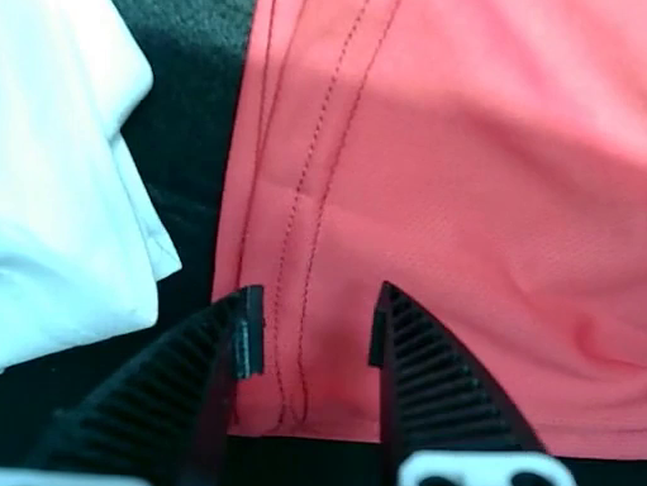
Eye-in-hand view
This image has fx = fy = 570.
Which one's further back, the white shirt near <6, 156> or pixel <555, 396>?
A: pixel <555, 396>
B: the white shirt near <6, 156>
A
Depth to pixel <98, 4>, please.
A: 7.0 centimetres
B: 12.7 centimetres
B
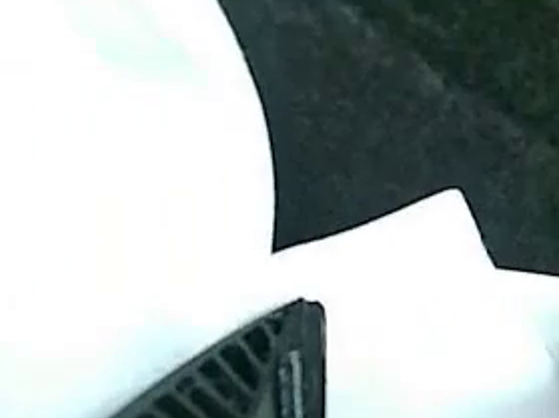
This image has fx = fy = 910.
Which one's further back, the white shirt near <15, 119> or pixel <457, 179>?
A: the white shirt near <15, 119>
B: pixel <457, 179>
B
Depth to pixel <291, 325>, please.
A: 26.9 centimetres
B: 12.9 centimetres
B
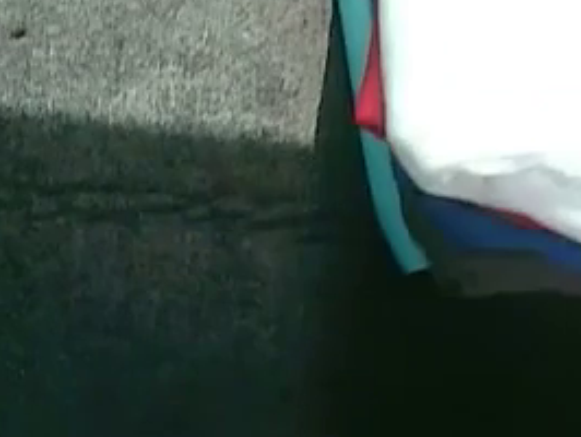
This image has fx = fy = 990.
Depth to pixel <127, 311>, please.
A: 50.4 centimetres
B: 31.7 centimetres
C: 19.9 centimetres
B
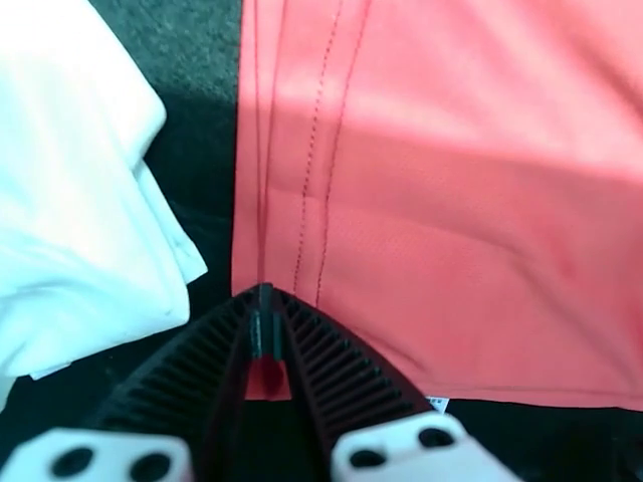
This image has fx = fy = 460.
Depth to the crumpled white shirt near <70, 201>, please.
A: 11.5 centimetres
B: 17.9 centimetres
A
